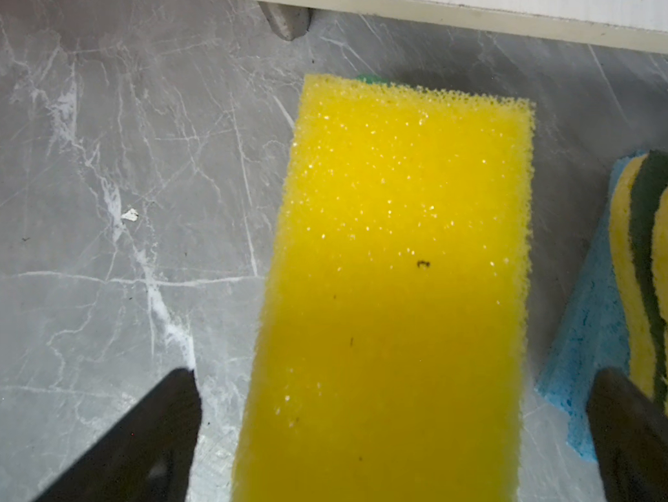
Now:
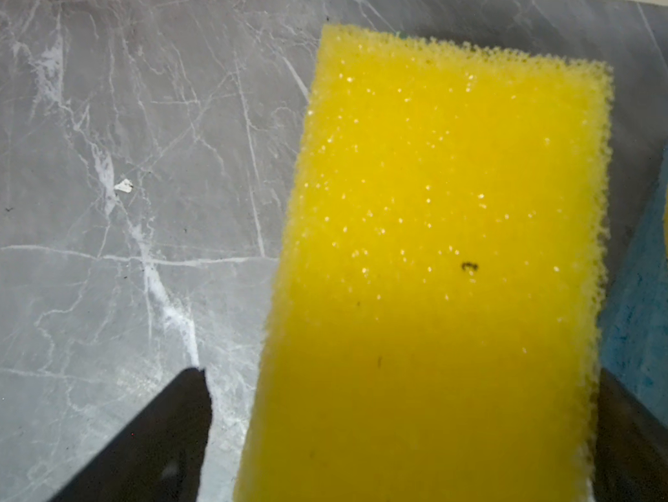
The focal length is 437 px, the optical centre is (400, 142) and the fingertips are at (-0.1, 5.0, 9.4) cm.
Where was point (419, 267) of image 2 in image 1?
[383, 265]
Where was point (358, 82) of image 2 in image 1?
[333, 119]
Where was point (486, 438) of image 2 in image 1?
[432, 401]
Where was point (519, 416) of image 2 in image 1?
[459, 383]
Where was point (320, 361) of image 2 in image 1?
[298, 343]
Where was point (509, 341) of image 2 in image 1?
[456, 322]
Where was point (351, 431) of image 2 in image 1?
[323, 399]
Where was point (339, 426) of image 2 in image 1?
[313, 395]
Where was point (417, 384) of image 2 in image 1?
[376, 359]
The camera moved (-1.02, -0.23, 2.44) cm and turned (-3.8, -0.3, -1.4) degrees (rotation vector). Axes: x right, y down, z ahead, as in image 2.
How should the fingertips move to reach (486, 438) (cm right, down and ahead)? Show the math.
Same point in image 1: (432, 401)
Lens distortion: small
Without the rotation = (432, 401) rotated by (3.8, 0.3, 1.4) degrees = (427, 364)
Shift in y = 364 - 438 = -74 px
Pixels from centre = 364 - 142 = 222 px
Depth = (focal length × move down - pixels from centre × move ahead) / shift = (437 × (-0.23) - 222 × 2.44) / (-74) = (-100.51 - 541.68) / (-74) = -642.19 / (-74) = 8.7 cm
Right of the camera ≈ 1.7 cm
Down from the camera ≈ 5.5 cm
From the fingertips = (right, down, depth) - fingertips = (1.7, 5.5, 8.7) - (-0.1, 5.0, 9.4) = (1.8, 0.5, -0.7) cm
Between the fingers? yes
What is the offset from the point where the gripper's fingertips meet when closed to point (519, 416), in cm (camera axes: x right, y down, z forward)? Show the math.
Same point in image 1: (459, 383)
Lens distortion: small
Without the rotation = (459, 383) rotated by (3.8, 0.3, 1.4) degrees = (454, 348)
Shift in y = 348 - 416 = -68 px
Pixels from centre = 348 - 142 = 206 px
Depth = (focal length × move down - pixels from centre × move ahead) / shift = (437 × (-0.23) - 206 × 2.44) / (-68) = (-100.51 - 502.64) / (-68) = -603.15 / (-68) = 8.9 cm
Right of the camera ≈ 2.4 cm
Down from the camera ≈ 5.2 cm
From the fingertips = (right, down, depth) - fingertips = (2.4, 5.2, 8.9) - (-0.1, 5.0, 9.4) = (2.5, 0.2, -0.5) cm
Between the fingers? maybe
